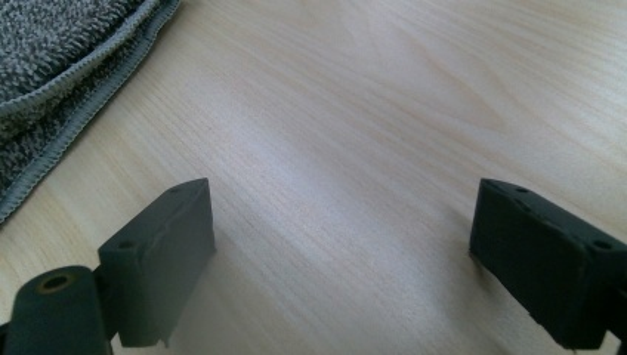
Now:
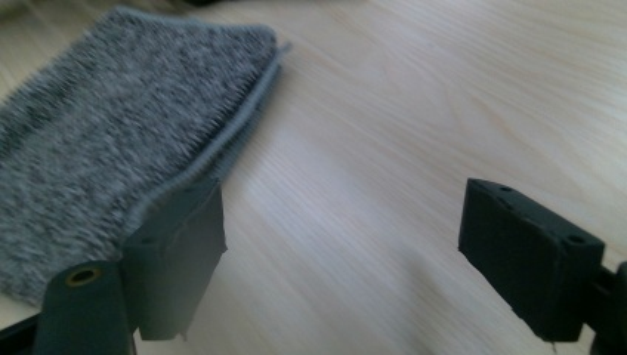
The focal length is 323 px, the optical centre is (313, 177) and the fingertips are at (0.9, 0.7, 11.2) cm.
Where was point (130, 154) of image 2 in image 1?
out of view
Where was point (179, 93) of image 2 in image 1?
[41, 13]
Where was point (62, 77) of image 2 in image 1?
out of view
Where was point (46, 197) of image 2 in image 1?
out of view
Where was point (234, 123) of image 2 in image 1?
[108, 46]
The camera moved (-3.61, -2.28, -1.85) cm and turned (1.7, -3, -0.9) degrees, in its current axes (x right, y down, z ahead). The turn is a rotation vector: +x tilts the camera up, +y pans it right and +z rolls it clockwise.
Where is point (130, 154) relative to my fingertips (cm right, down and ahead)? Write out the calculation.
In image 1: out of view, so can't triangulate
Depth by eye ≈ 13.0 cm
Right of the camera = (x - centre x) × depth / focal length = (130 - 313) × 13.0 / 323 = -7.4 cm
Down from the camera = (y - centre y) × depth / focal length = (154 - 177) × 13.0 / 323 = -0.9 cm
From the fingertips = (right, down, depth) - fingertips = (-7.4, -0.9, 13.0) - (0.9, 0.7, 11.2) = (-8.3, -1.6, 1.8) cm
Between the fingers? no
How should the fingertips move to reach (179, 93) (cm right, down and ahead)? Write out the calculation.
In image 1: (41, 13)
Lens distortion: small
With the camera's turn undone = (41, 13) rotated by (-1.7, 3, 0.9) degrees = (75, 27)
Disparity in x = 75 - 179 = -104 px
Pixels from centre = 75 - 313 = -238 px
Depth = (focal length × move right - pixels from centre × move ahead) / disparity = (323 × (-3.61) - (-238) × (-1.85)) / (-104) = (-1166.03 - 440.3) / (-104) = -1606.33 / (-104) = 15.4 cm
Right of the camera = (x - centre x) × depth / focal length = (179 - 313) × 15.4 / 323 = -6.4 cm
Down from the camera = (y - centre y) × depth / focal length = (93 - 177) × 15.4 / 323 = -4.0 cm
From the fingertips = (right, down, depth) - fingertips = (-6.4, -4.0, 15.4) - (0.9, 0.7, 11.2) = (-7.3, -4.7, 4.2) cm
Between the fingers? no
